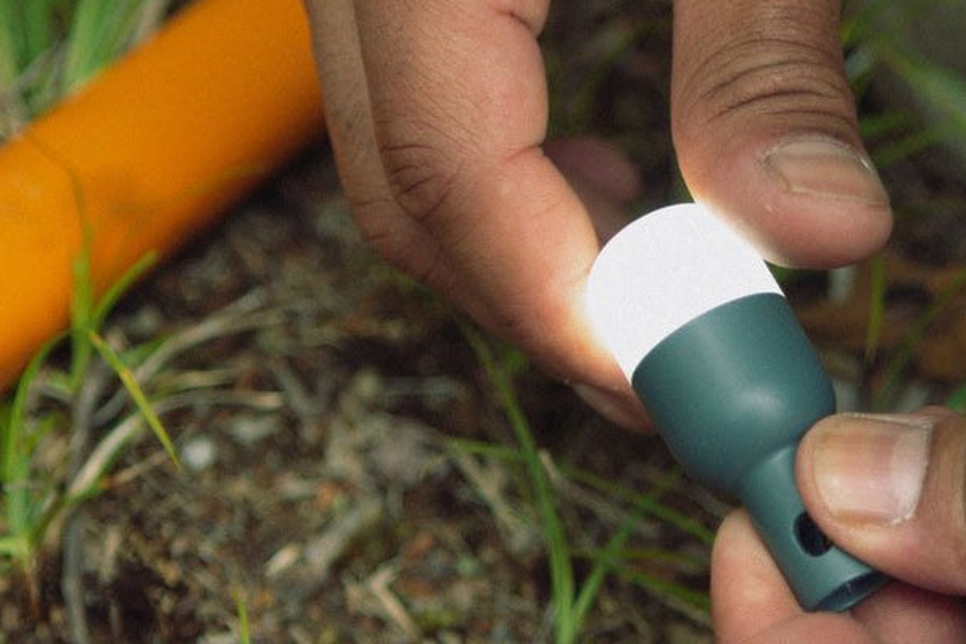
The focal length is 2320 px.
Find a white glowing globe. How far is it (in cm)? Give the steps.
Location: (668, 279)
Edges: (590, 321), (741, 239)
Size in the image = sqrt((741 - 590)^2 + (321 - 239)^2) = 172 px
True size: about 2.9 cm
Depth = focal length * true size / size in the image = 2320 * 2.9 / 172 = 39.1 cm
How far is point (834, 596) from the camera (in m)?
0.394
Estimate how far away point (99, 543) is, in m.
0.475
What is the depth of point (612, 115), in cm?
57.3
